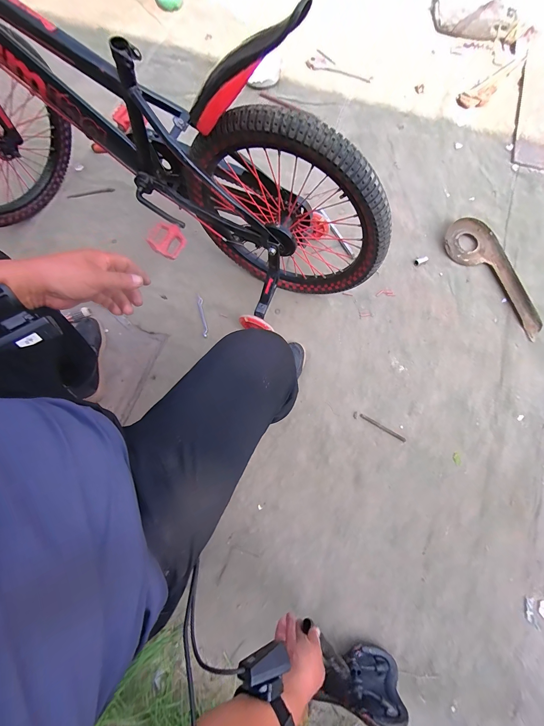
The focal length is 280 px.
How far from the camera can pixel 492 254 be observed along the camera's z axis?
3.009 feet

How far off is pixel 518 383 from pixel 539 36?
1.39 metres

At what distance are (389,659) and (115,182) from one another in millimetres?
1618

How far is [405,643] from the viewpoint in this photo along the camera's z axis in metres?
0.67

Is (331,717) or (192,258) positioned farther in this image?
(192,258)

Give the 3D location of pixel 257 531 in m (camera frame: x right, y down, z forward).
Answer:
(-0.039, 0.443, 0.734)

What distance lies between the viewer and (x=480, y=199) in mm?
960

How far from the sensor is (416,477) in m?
0.77

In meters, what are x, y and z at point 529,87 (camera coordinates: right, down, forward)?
(0.960, -1.028, 1.038)

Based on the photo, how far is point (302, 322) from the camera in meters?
0.89

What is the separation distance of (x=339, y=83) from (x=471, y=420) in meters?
1.29

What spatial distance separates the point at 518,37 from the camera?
1.07m

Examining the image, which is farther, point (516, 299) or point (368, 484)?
point (516, 299)

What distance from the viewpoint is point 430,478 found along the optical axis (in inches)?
30.32

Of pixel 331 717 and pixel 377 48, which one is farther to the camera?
pixel 377 48

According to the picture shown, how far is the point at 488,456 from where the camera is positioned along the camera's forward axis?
0.78 meters

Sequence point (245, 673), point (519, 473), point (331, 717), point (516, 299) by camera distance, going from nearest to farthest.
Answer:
point (245, 673), point (331, 717), point (519, 473), point (516, 299)

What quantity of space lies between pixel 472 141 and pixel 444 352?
827 millimetres

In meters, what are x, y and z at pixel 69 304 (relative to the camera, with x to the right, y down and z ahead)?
(-0.279, -0.080, 0.383)

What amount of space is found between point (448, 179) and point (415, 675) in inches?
56.80

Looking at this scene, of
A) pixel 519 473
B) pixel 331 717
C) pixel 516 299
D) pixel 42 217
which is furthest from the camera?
pixel 42 217

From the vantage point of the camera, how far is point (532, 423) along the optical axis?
79.5 centimetres

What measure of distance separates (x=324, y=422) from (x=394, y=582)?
0.42 metres
